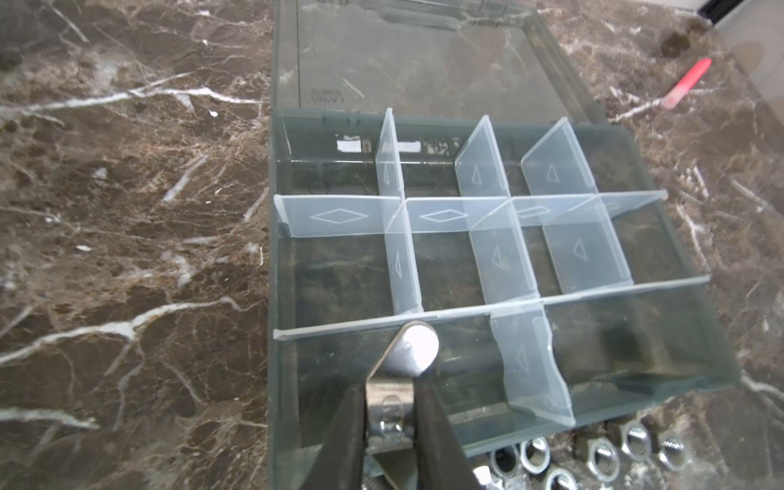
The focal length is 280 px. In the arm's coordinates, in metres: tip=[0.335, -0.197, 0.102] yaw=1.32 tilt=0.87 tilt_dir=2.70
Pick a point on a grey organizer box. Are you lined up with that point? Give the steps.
Grey organizer box: at (564, 206)
Spot straight below the gripper: (387, 403)
Error right in the image ≈ 0.149 m
Error up in the image ≈ 0.115 m
Image right, in the arm's axes = (cos(yaw), sin(yaw)) = (cos(1.32), sin(1.32)) = (0.248, 0.969)
Image up, in the arm's axes = (-sin(yaw), cos(yaw)) = (-0.969, 0.248)
Move = error right × image right + error up × image up = 0.149 × (0.248, 0.969) + 0.115 × (-0.969, 0.248) = (-0.074, 0.173) m
Goal = tip + move = (0.335, -0.197) + (-0.074, 0.173) = (0.261, -0.024) m
Distance to move = √((-0.074)² + 0.173²) = 0.188 m
Lined up (within 0.02 m)? 0.188 ≥ 0.02, so no
